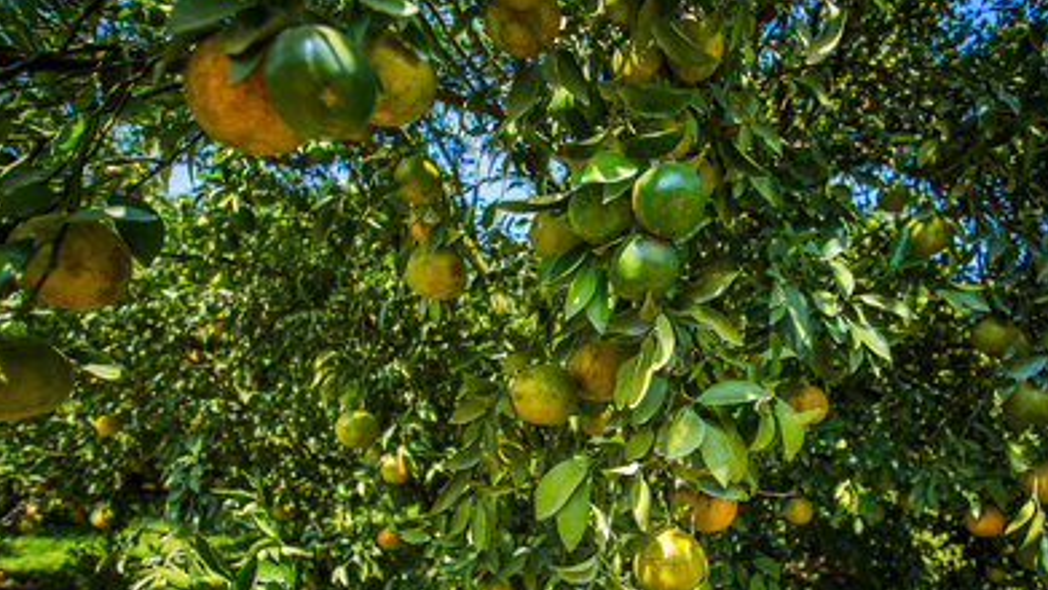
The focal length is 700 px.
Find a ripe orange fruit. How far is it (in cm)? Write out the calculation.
Location: (234, 105)
Edges: (191, 54), (282, 154)
Size in pixels = sqrt((282 - 191)^2 + (154 - 54)^2) = 135 px
Real size: about 7.2 cm
Depth = focal length * real size / size in pixels = 700 * 7.2 / 135 = 37.3 cm
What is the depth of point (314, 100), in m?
0.337
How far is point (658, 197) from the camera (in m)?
0.453
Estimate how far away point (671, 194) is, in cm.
45.1
